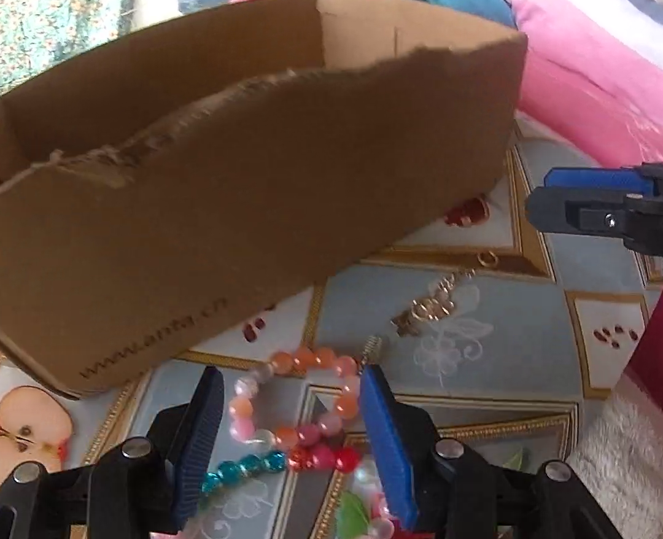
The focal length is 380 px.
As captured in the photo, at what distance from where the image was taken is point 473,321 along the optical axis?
0.179 m

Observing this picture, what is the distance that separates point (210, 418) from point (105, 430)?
0.309 ft

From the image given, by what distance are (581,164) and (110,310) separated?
338mm

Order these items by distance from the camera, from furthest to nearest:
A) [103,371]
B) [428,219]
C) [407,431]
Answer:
1. [428,219]
2. [103,371]
3. [407,431]

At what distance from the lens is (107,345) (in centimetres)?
13.4

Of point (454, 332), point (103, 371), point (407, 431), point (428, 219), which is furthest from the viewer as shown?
point (428, 219)

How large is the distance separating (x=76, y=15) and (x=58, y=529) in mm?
2173

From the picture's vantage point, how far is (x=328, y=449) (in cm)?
13.7

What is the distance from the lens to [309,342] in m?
0.173

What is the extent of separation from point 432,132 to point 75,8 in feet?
6.881

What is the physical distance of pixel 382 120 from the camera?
14.2cm

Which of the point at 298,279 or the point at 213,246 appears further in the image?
the point at 298,279

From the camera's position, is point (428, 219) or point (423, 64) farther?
point (428, 219)

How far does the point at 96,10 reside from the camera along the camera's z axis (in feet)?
4.273

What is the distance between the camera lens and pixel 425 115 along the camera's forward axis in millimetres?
154

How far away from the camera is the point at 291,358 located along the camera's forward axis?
16.4cm

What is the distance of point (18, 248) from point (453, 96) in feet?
0.599

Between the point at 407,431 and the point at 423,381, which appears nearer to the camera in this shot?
the point at 407,431

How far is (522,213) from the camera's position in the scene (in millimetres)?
234

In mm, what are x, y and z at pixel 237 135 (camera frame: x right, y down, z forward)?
(-28, -42, 111)

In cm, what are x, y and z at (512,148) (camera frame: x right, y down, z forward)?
(14.8, -9.8, 27.0)

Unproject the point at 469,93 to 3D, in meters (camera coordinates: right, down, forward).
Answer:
(0.069, -0.085, 0.161)

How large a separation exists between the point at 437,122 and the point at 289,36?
0.675 ft
